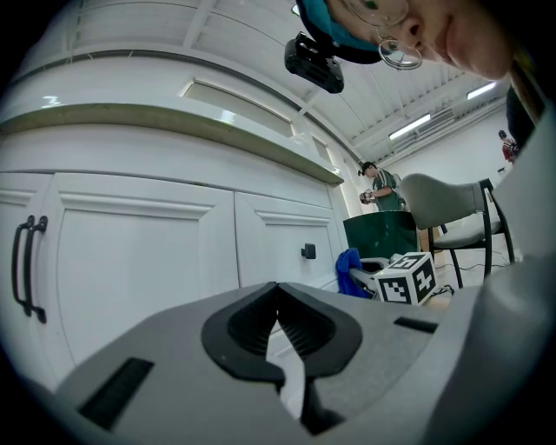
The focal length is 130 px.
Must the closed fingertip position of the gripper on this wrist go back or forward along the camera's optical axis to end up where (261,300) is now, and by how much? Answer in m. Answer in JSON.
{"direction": "back", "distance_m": 0.027}

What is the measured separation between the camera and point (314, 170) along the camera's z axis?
0.34 metres

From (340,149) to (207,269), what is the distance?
11.749 feet

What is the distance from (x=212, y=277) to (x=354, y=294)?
1.072 feet

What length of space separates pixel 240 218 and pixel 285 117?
2.35 m

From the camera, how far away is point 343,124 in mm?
2272

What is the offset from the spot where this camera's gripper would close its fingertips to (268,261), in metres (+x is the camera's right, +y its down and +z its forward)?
(-0.021, 0.008, 0.092)

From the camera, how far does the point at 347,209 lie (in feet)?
7.20

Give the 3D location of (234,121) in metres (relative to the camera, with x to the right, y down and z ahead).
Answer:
(-0.072, -0.173, 0.186)

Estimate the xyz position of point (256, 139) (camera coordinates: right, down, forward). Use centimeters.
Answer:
(-3.6, -15.3, 21.7)

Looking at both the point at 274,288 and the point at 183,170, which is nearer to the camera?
the point at 274,288

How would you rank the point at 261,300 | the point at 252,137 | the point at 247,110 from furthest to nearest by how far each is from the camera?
1. the point at 247,110
2. the point at 252,137
3. the point at 261,300

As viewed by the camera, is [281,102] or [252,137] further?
[281,102]

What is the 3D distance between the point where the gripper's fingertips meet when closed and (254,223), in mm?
113

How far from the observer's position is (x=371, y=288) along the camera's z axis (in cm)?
21.0

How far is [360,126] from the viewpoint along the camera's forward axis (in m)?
2.29

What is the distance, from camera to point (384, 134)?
2387mm

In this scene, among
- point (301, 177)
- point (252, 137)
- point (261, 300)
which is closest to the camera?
point (261, 300)

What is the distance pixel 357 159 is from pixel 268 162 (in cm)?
416.5

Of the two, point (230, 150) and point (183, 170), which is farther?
point (230, 150)

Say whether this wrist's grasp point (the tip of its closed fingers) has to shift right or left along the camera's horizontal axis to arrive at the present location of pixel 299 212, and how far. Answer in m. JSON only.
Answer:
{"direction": "right", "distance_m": 0.040}

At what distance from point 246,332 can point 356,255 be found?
1.004 ft

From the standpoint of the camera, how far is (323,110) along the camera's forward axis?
1.96m

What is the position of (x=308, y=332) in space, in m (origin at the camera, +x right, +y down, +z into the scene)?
(0.021, 0.070, 0.068)

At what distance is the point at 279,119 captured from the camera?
171.5 centimetres

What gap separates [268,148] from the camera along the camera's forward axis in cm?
24.1

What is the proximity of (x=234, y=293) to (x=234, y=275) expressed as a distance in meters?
0.08
